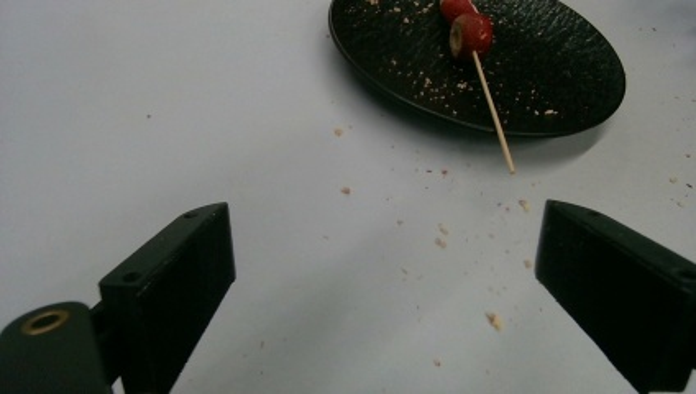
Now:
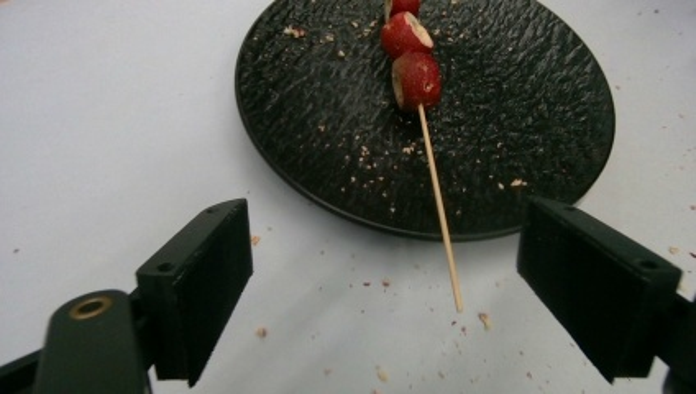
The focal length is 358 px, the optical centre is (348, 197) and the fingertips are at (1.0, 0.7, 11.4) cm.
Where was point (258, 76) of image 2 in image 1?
[345, 21]
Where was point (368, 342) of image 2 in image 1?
[432, 208]
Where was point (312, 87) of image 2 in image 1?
[385, 38]
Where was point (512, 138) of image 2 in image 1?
[544, 89]
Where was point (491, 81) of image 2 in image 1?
[525, 53]
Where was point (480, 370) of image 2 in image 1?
[521, 236]
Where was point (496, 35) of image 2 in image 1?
[528, 24]
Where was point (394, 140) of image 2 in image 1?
[450, 79]
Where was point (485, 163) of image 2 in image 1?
[522, 100]
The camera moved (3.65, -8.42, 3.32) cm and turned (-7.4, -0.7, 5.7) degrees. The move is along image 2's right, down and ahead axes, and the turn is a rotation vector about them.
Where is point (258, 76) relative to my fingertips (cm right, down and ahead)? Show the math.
Match in image 1: (345, 21)
Lens distortion: small
Without the rotation = (345, 21) rotated by (7.4, 0.7, -5.7) degrees = (328, -39)
Parallax in y = -39 − 76 = -115 px
Pixels from centre = -39 − 197 = -236 px
Depth = (focal length × move down − pixels from centre × move ahead) ÷ parallax = (358 × (-8.42) − (-236) × 3.32) ÷ (-115) = (-3014.36 − (-783.52)) ÷ (-115) = -2230.84 ÷ (-115) = 19.4 cm
Right of the camera = (x − centre x) × depth ÷ focal length = (258 − 348) × 19.4 ÷ 358 = -4.9 cm
Down from the camera = (y − centre y) × depth ÷ focal length = (76 − 197) × 19.4 ÷ 358 = -6.6 cm
Offset = (right, down, depth) − fingertips = (-4.9, -6.6, 19.4) − (1.0, 0.7, 11.4) = (-5.9, -7.3, 8.0) cm
Between the fingers? no
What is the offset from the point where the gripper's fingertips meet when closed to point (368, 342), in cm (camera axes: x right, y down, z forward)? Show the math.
Match in image 1: (432, 208)
Lens distortion: small
Without the rotation = (432, 208) rotated by (7.4, 0.7, -5.7) degrees = (436, 153)
Parallax in y = 153 − 342 = -189 px
Pixels from centre = 153 − 197 = -44 px
Depth = (focal length × move down − pixels from centre × move ahead) ÷ parallax = (358 × (-8.42) − (-44) × 3.32) ÷ (-189) = (-3014.36 − (-146.08)) ÷ (-189) = -2868.28 ÷ (-189) = 15.2 cm
Right of the camera = (x − centre x) × depth ÷ focal length = (368 − 348) × 15.2 ÷ 358 = 0.8 cm
Down from the camera = (y − centre y) × depth ÷ focal length = (342 − 197) × 15.2 ÷ 358 = 6.2 cm
Offset = (right, down, depth) − fingertips = (0.8, 6.2, 15.2) − (1.0, 0.7, 11.4) = (-0.2, 5.5, 3.8) cm
Between the fingers? no
